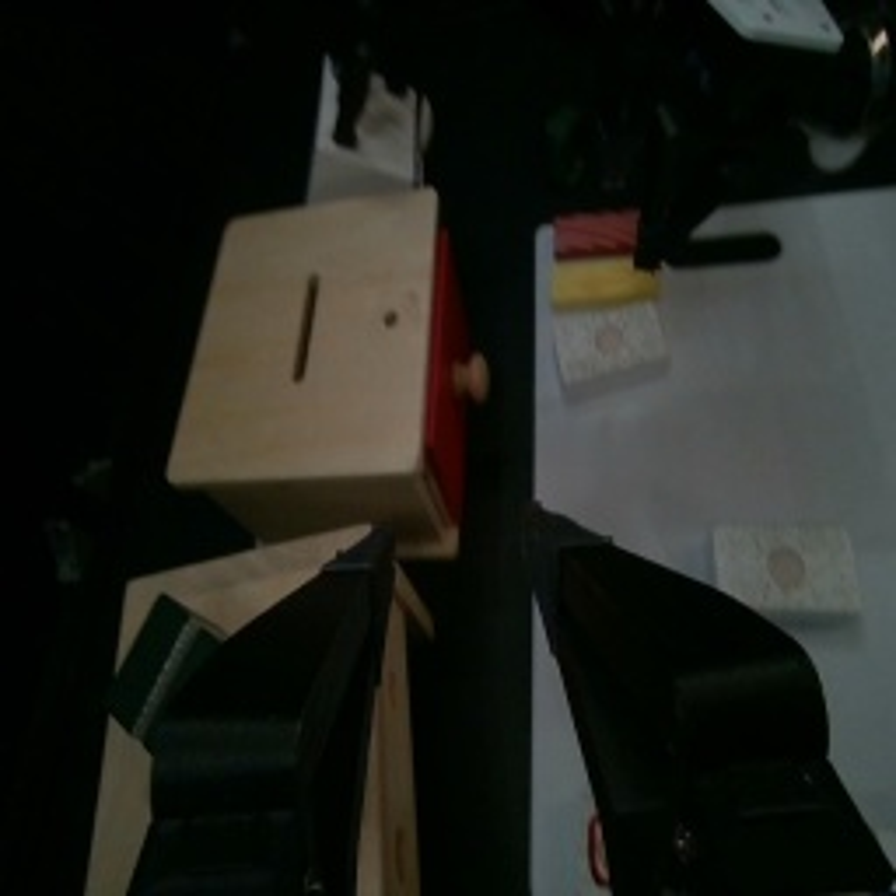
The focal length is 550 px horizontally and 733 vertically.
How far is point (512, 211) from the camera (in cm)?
43.8
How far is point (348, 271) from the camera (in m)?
0.32
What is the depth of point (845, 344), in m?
0.35
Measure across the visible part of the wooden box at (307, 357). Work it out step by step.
True size: about 17.3 cm
Edge pixels: (200, 337), (485, 391)
Size in pixels = sqrt((485 - 200)^2 + (391 - 337)^2) = 290 px
